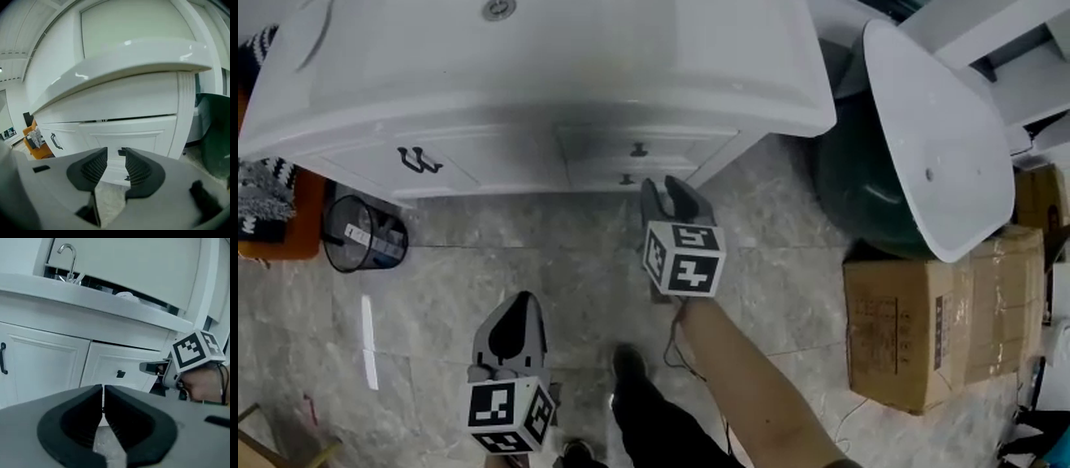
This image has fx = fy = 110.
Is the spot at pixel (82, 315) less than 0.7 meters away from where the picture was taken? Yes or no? Yes
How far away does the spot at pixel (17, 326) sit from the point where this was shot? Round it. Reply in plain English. It's roughly 0.26 meters from the lens.
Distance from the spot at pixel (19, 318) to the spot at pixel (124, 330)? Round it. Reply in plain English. approx 0.33 meters
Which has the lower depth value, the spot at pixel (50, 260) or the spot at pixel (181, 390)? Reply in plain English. It's the spot at pixel (181, 390).
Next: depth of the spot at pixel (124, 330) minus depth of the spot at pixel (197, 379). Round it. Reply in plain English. The spot at pixel (124, 330) is farther by 0.17 meters.
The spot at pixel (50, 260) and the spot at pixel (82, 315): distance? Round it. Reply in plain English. That's roughly 0.81 meters.
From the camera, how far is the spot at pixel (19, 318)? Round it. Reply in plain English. The spot at pixel (19, 318) sits about 0.25 meters away.
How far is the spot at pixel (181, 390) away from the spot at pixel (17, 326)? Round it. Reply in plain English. Best guess: 0.45 meters.
